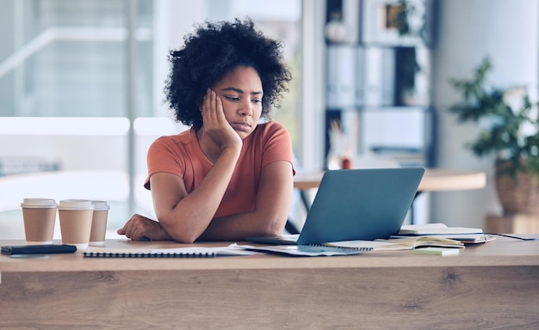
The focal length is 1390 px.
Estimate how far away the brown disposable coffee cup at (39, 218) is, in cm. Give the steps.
Edge pixels: (39, 198), (39, 243)
Real span ~ 10.8 cm
Span in pixels = 243 - 198 = 45 px
Depth = focal length * real span / span in pixels = 1390 * 10.8 / 45 = 333.6 cm
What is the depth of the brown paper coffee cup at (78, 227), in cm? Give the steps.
Edge pixels: (78, 199), (78, 249)
Real span ~ 12.1 cm
Span in pixels = 249 - 199 = 50 px
Depth = focal length * real span / span in pixels = 1390 * 12.1 / 50 = 336.4 cm
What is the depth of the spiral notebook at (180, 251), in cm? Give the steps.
Edge pixels: (84, 257), (244, 249)
Real span ~ 37.1 cm
Span in pixels = sqrt((244 - 84)**2 + (257 - 249)**2) = 160 px
Depth = focal length * real span / span in pixels = 1390 * 37.1 / 160 = 322.3 cm
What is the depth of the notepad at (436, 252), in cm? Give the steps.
Edge pixels: (412, 250), (459, 252)
Real span ~ 11.1 cm
Span in pixels = sqrt((459 - 412)**2 + (252 - 250)**2) = 47 px
Depth = focal length * real span / span in pixels = 1390 * 11.1 / 47 = 328.3 cm
